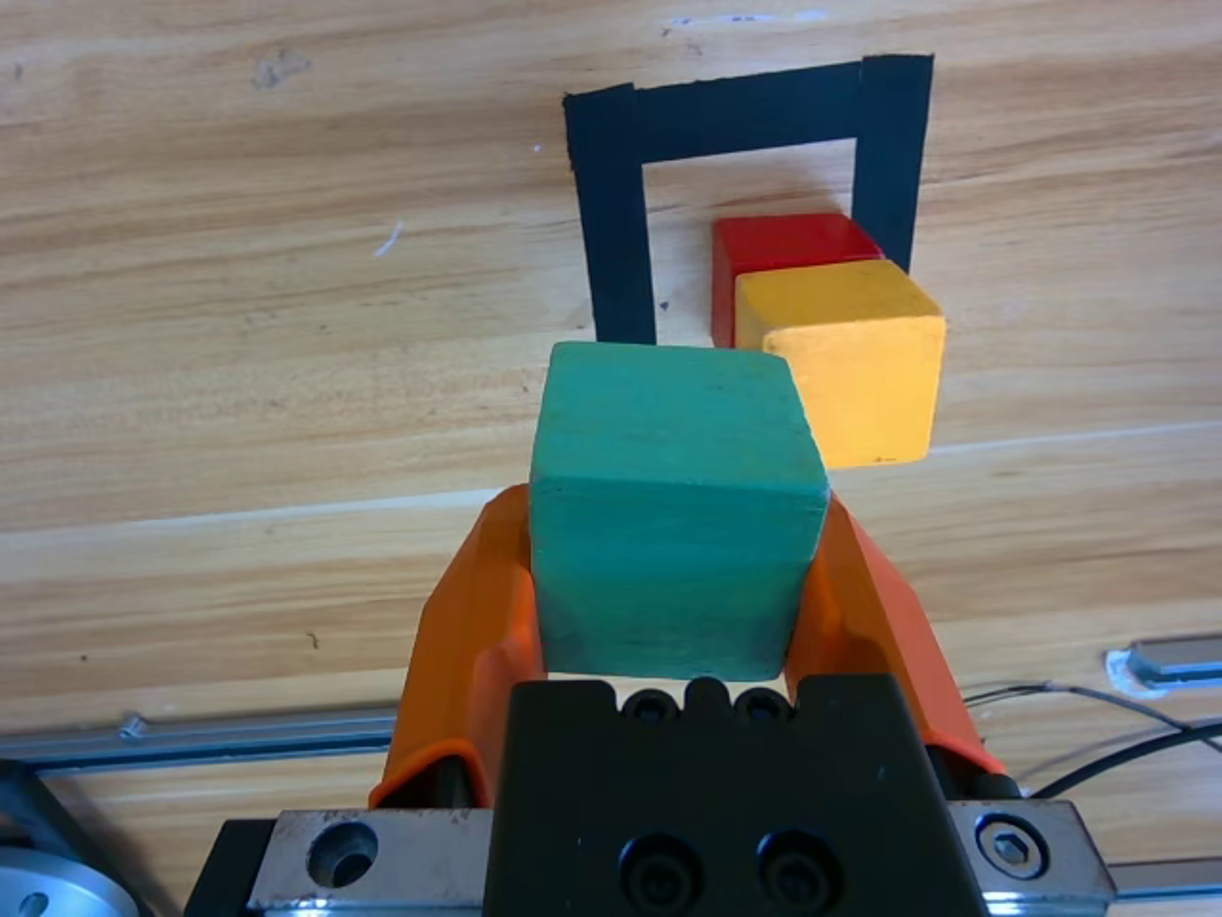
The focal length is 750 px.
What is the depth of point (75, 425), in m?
0.27
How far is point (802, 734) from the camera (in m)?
0.07
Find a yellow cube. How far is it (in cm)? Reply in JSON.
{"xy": [860, 333], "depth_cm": 16.3}
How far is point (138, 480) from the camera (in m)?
0.28
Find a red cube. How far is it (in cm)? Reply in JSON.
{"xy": [804, 239], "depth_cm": 20.8}
